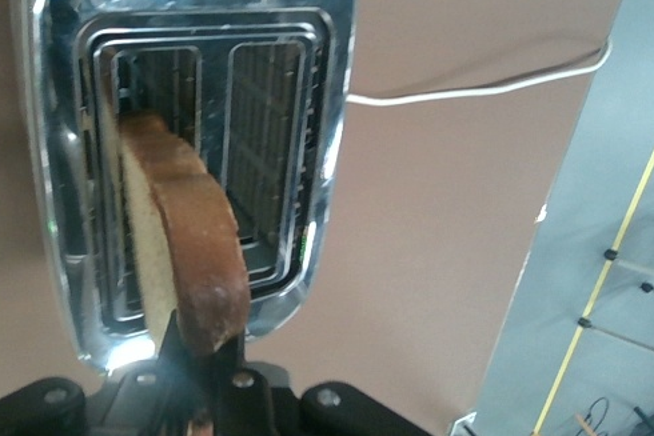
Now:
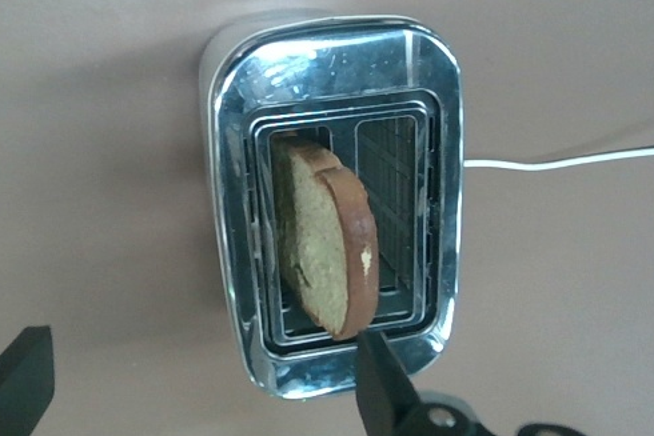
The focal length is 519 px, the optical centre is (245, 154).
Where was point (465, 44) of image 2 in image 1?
out of view
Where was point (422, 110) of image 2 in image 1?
[310, 35]
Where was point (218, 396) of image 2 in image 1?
[37, 354]
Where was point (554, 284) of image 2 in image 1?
[383, 214]
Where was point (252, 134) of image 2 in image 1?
[91, 52]
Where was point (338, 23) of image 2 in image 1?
out of view
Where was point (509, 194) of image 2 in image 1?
[355, 128]
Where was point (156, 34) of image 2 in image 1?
out of view
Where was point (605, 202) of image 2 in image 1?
[434, 137]
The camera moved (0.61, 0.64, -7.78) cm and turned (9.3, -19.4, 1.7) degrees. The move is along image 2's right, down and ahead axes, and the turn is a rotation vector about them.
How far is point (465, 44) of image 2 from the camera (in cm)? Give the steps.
Match in image 1: out of view, so can't triangulate
Depth ≈ 48.5 cm
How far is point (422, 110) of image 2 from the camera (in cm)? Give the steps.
Match in image 1: (310, 35)
Lens distortion: small
Corrected for the turn = (310, 35) rotated by (-9.3, 19.4, -1.7) degrees = (497, 109)
Disparity in x = 497 − 422 = 75 px
Pixels from centre = 497 − 245 = 252 px
Depth = (focal length × move right − pixels from centre × move ahead) / disparity = (519 × 0.61 − 252 × (-7.78)) / 75 = (316.59 − (-1960.56)) / 75 = 2277.15 / 75 = 30.4 cm
